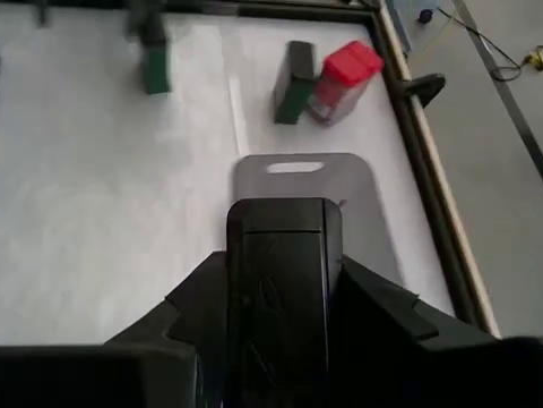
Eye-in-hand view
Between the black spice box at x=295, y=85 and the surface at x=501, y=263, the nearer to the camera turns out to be the black spice box at x=295, y=85.
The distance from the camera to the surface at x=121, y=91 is 0.435 meters.
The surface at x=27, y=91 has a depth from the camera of 0.409 meters.
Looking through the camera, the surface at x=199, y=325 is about 0.064 meters away.
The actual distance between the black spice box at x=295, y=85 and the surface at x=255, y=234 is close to 0.346 meters.
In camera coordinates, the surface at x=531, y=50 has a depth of 2.294 meters.
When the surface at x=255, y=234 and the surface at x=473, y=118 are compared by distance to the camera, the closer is the surface at x=255, y=234.
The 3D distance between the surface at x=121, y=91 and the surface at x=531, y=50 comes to 2.657 meters.
